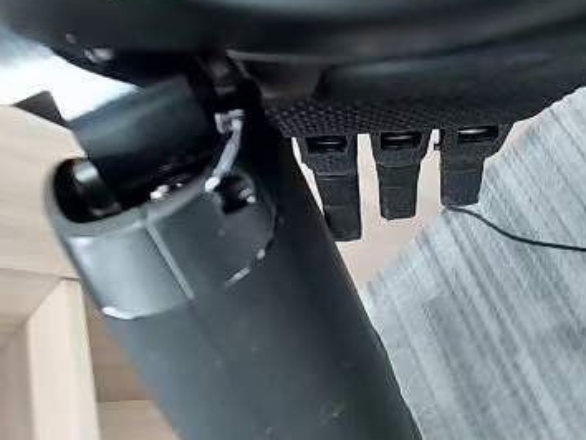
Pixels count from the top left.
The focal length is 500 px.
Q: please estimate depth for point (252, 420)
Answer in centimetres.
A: About 6.7 cm.
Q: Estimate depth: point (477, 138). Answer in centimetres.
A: Its depth is about 10.3 cm.
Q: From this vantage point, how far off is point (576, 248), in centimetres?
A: Approximately 60.4 cm.
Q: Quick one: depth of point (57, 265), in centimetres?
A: It's roughly 46.0 cm from the lens.
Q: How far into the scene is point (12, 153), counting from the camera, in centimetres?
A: 37.0 cm from the camera.
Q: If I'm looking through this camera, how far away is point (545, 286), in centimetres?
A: The camera is 62.1 cm from point (545, 286).
